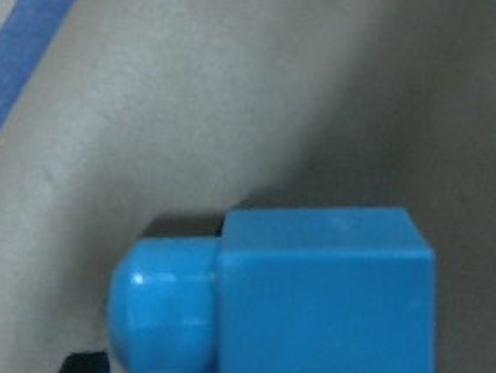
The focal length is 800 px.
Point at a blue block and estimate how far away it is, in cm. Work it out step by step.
Location: (304, 306)
Edge pixels: (115, 348), (432, 348)
Span in the image = 432 - 115 = 317 px
Actual span ~ 5.7 cm
Depth = focal length * actual span / span in the image = 800 * 5.7 / 317 = 14.4 cm
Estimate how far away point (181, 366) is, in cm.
14.5
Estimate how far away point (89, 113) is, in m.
0.165
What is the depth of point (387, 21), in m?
0.166
